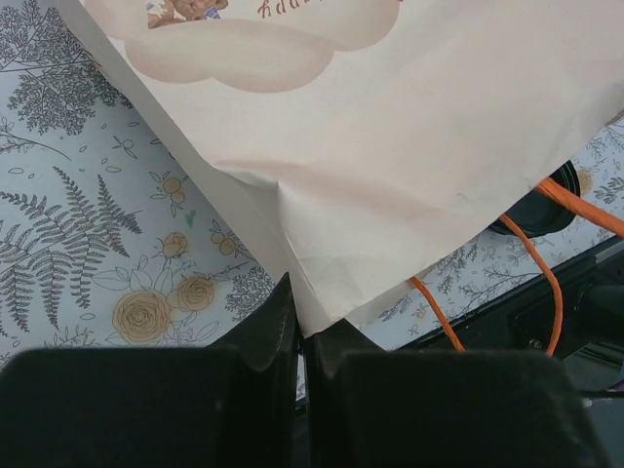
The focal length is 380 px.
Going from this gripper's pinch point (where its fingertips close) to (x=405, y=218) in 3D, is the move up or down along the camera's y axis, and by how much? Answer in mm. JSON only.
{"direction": "up", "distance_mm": 23}

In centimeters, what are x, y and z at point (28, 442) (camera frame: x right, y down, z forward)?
(-2.1, 1.6, 2.9)

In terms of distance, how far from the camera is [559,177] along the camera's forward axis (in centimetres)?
34.5

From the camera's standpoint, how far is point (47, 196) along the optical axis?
0.26m

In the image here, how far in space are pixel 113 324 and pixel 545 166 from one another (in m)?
0.28

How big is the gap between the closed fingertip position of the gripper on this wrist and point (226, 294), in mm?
158

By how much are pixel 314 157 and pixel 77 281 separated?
22.9 cm

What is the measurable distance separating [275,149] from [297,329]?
5.2 cm

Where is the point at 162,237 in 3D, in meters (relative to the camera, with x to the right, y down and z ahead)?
(-0.104, 0.000, 0.280)

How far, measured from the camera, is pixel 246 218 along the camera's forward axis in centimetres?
12.5

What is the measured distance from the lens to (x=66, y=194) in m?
0.26

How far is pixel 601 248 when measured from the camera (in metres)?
0.41

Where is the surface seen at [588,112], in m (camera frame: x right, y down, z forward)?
(0.085, -0.038, 0.113)

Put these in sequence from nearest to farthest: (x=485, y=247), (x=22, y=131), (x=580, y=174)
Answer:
(x=22, y=131) → (x=485, y=247) → (x=580, y=174)

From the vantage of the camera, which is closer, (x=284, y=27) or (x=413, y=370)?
(x=413, y=370)

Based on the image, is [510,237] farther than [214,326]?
Yes

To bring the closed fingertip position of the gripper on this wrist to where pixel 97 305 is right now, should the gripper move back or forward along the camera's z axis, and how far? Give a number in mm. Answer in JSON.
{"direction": "forward", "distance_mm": 119}

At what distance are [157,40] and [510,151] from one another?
114mm

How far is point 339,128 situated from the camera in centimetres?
11.5

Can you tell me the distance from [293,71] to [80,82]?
21.5 centimetres

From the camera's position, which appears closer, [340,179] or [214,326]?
[340,179]

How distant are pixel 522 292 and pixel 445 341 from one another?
9.9cm

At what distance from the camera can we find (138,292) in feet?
0.91

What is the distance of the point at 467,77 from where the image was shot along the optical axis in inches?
4.72

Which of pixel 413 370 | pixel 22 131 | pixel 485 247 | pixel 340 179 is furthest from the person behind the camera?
pixel 485 247

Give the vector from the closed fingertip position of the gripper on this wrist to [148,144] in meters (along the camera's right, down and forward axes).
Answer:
(-0.111, -0.085, 0.126)

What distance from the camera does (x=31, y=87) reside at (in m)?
0.25
